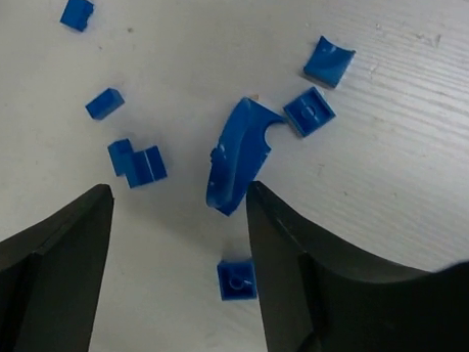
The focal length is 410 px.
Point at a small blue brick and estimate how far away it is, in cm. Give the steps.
Position in the image: (310, 113)
Endpoints: (293, 123), (324, 101)
Size in pixels = sqrt((324 - 293)**2 + (123 - 101)**2) = 38 px
True size ~ 1.6 cm
Depth = focal length * true size / size in pixels = 410 * 1.6 / 38 = 17.3 cm
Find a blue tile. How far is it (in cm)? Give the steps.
Position in the image: (326, 67)
Endpoints: (320, 79), (336, 46)
Size in pixels = sqrt((336 - 320)**2 + (79 - 46)**2) = 37 px
True size ~ 1.6 cm
Depth = focal length * true size / size in pixels = 410 * 1.6 / 37 = 17.7 cm
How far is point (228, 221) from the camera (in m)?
0.186
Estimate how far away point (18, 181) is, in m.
0.217
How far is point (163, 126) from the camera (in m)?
0.195
